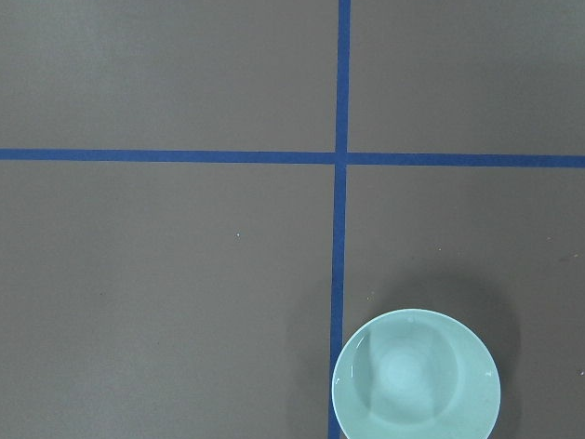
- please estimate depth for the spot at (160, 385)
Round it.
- The depth is 38cm.
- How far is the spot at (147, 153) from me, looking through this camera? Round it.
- Approximately 38cm.
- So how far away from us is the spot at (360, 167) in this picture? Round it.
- Looks like 37cm.
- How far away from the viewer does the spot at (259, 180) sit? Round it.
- I'd estimate 37cm.
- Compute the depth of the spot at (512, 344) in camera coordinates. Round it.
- Approximately 35cm.
